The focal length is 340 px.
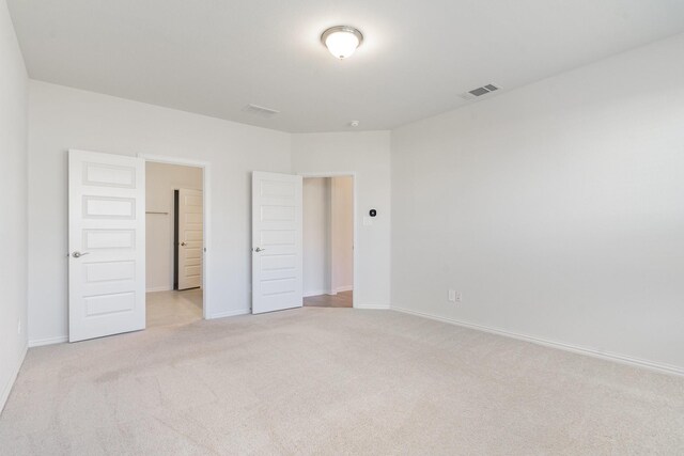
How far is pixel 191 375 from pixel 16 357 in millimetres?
1387

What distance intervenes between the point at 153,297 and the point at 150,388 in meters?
3.95

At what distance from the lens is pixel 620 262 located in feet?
9.79

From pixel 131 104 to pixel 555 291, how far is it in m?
5.07

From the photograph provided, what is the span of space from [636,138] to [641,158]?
18 cm

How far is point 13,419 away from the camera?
6.73 ft

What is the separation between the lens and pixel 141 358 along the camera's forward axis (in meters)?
3.05

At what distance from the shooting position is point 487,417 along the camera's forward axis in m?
2.09

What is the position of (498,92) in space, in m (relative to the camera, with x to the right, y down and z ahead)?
(1.73, -1.50, 3.74)

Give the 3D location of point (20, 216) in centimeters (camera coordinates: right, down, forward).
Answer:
(-280, -10, 295)

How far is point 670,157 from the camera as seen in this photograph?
2.75m

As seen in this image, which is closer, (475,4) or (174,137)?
(475,4)

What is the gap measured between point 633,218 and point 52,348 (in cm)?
549

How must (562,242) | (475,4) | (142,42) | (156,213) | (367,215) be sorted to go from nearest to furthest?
1. (475,4)
2. (142,42)
3. (562,242)
4. (367,215)
5. (156,213)

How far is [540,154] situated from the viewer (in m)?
3.49

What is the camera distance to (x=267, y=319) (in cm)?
444

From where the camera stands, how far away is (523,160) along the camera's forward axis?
143 inches

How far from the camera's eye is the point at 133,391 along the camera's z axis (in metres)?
2.41

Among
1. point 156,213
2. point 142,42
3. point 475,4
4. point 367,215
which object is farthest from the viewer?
point 156,213

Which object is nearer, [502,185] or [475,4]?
[475,4]

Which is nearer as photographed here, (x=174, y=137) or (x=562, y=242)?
(x=562, y=242)

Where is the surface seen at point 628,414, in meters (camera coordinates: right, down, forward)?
(1.80, 1.18, 2.13)

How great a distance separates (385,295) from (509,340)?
1874 millimetres
